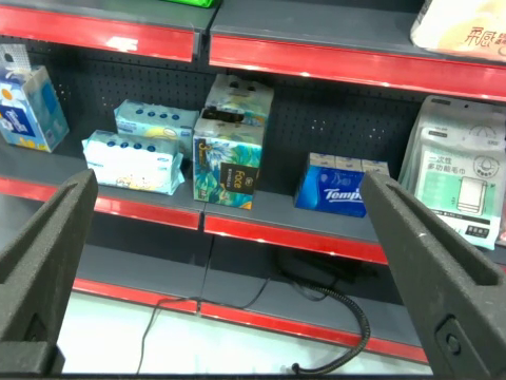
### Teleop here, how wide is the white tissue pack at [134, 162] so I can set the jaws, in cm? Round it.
roughly 11 cm

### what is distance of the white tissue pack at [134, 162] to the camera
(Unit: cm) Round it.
roughly 72 cm

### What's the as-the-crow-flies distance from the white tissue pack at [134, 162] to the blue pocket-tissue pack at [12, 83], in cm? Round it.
roughly 30 cm

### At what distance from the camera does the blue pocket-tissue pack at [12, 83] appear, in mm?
roughly 717 mm

